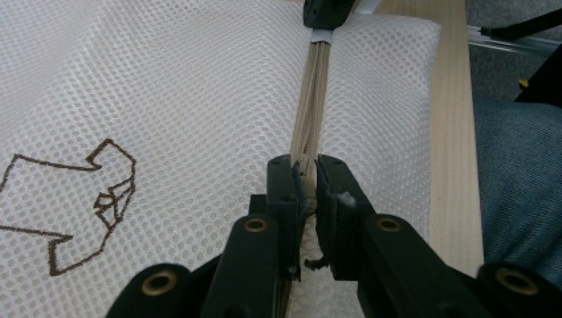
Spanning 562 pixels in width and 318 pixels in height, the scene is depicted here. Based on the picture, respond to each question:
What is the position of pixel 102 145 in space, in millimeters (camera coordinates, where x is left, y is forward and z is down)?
(93, 149, -7)

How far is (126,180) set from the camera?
144mm

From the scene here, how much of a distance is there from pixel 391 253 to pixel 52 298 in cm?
14.3

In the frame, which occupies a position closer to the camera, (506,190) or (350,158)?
(350,158)

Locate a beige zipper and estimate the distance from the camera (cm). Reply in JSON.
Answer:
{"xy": [310, 93], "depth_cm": 16.1}

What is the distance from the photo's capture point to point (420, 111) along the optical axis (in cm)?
16.0

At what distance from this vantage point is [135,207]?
139mm

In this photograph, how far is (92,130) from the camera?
15.1cm

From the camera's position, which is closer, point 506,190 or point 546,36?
point 506,190

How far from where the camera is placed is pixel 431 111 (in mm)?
167

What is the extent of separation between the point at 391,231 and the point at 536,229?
0.635 ft

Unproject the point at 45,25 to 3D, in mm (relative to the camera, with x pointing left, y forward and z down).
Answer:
(150, 182, -85)

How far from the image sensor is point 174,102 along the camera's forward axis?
0.532ft

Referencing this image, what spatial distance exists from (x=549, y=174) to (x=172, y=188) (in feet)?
0.764

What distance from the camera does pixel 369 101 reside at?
0.513 feet

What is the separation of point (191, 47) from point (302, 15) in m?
0.074

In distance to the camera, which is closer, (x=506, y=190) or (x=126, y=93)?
(x=126, y=93)

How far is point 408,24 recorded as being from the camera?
173mm
